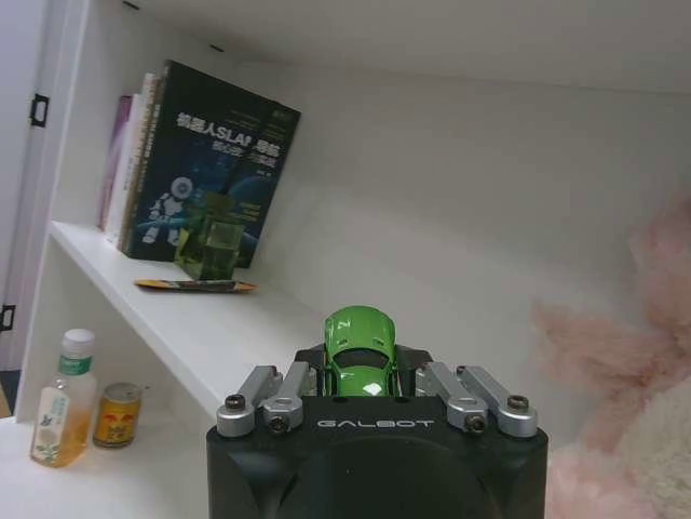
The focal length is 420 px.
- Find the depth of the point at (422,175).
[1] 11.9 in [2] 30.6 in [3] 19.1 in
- [3] 19.1 in
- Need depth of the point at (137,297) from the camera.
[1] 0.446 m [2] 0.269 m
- [1] 0.446 m
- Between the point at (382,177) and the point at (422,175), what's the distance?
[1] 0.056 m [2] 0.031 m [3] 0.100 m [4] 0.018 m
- [1] 0.056 m
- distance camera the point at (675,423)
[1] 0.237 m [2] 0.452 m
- [1] 0.237 m
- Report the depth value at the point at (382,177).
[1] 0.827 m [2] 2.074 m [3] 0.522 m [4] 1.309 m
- [3] 0.522 m
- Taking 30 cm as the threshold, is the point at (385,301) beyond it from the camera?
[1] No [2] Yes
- [2] Yes
